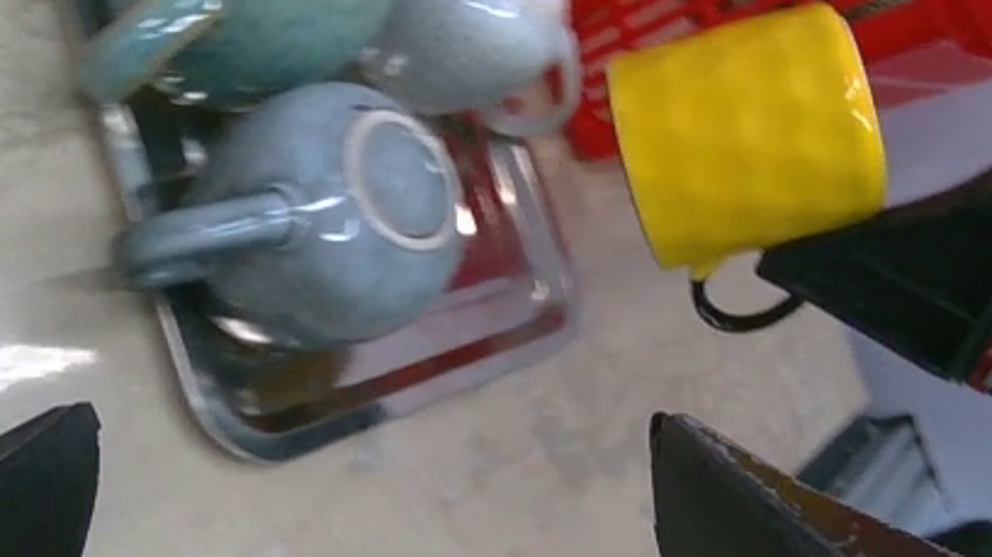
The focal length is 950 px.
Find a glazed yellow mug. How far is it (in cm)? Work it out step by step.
Pixel: (750, 137)
Edges: (629, 175), (875, 107)
Span in pixels = sqrt((875 - 629)^2 + (175 - 107)^2) = 255 px
True span ≈ 8.6 cm
Depth = focal length * true span / span in pixels = 950 * 8.6 / 255 = 32.0 cm
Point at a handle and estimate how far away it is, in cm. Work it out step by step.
Pixel: (127, 54)
Edges: (129, 11), (169, 59)
Span in pixels = sqrt((169 - 129)^2 + (59 - 11)^2) = 62 px
True span ≈ 2.0 cm
Depth = focal length * true span / span in pixels = 950 * 2.0 / 62 = 30.6 cm
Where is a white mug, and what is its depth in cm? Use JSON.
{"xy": [472, 30], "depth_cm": 42.2}
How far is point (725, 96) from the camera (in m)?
0.338
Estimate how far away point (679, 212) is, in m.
0.351
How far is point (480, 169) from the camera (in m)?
0.513
